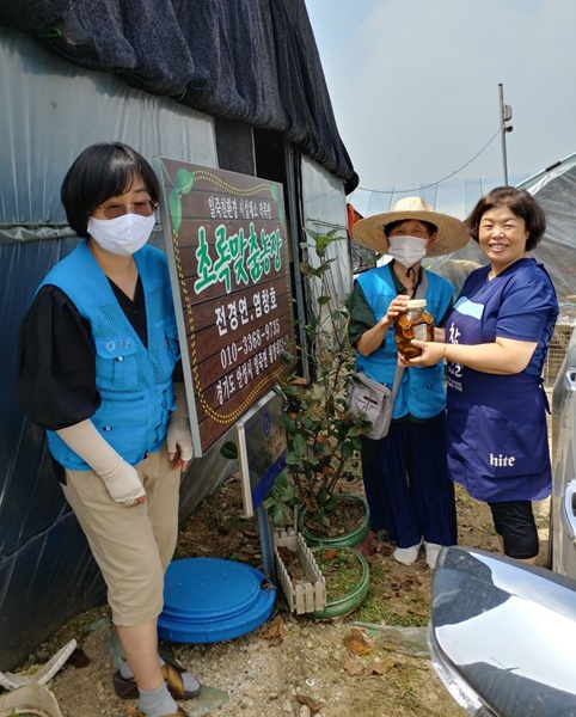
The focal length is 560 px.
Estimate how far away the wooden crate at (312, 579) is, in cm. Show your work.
Opposite edges: (282, 530), (313, 613)
True span ≈ 38.7 cm
Span in pixels = √((313 − 282)² + (613 − 530)²) = 89 px
Depth = focal length × true span / span in pixels = 560 × 38.7 / 89 = 243.5 cm
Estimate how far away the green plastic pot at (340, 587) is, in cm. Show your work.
Opposite edges: (341, 547), (341, 617)
True span ≈ 31.7 cm
Span in pixels = 617 − 547 = 70 px
Depth = focal length × true span / span in pixels = 560 × 31.7 / 70 = 253.6 cm
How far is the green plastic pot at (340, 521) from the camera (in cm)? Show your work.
Opposite edges: (298, 520), (369, 520)
True span ≈ 38.0 cm
Span in pixels = 369 − 298 = 71 px
Depth = focal length × true span / span in pixels = 560 × 38.0 / 71 = 299.7 cm
